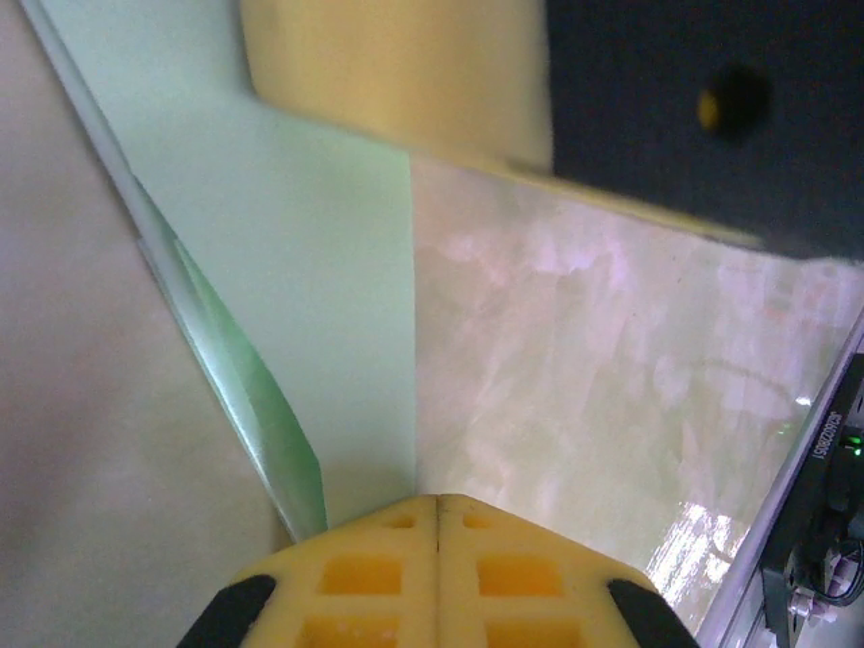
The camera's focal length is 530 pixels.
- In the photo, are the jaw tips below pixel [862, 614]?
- no
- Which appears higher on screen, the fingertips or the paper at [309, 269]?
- the paper at [309, 269]
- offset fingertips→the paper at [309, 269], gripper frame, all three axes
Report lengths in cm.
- 1.8 cm left, 4.2 cm up, 0.1 cm forward
